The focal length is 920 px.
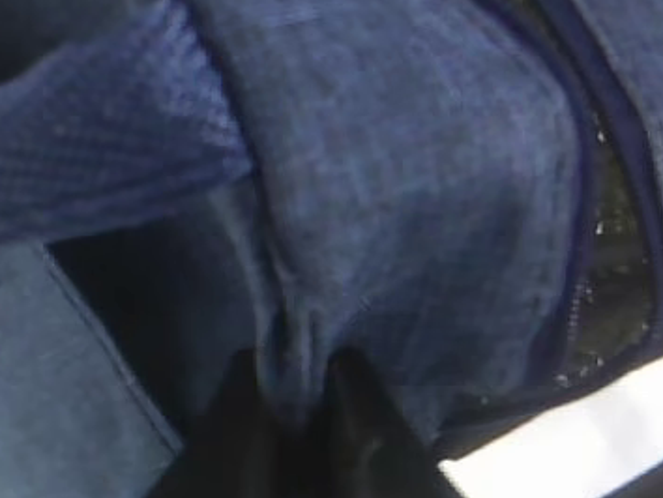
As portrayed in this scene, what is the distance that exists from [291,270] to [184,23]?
0.092 feet

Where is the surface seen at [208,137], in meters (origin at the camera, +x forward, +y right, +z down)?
(0.092, -0.012, -0.011)

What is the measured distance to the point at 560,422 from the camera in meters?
0.391

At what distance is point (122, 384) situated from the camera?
0.144m

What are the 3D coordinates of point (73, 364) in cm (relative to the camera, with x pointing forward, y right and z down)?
(15.5, -4.3, 1.9)

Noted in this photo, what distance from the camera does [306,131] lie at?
0.309 ft

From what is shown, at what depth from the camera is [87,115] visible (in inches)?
3.65

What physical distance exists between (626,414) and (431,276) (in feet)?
1.062

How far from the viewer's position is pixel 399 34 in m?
0.105

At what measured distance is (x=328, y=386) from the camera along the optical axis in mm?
106

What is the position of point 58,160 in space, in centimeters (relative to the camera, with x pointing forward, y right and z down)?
(9.3, -2.8, -0.9)

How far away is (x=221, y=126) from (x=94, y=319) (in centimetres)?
6.2

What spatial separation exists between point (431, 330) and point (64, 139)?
0.173ft

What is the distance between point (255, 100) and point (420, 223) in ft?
0.077

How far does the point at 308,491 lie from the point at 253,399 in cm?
1.4

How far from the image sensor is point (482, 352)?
0.126 m

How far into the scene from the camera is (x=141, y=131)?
0.092 metres

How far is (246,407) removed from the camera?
0.100 m
